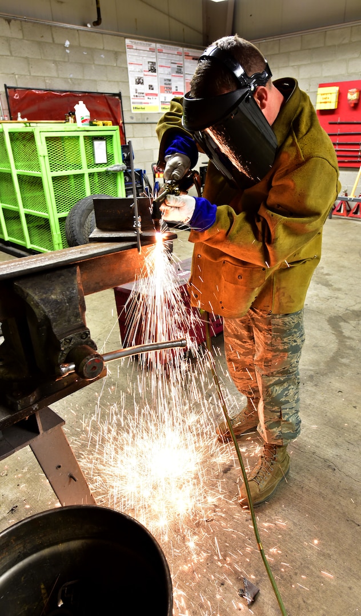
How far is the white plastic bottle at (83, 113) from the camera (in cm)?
525.8
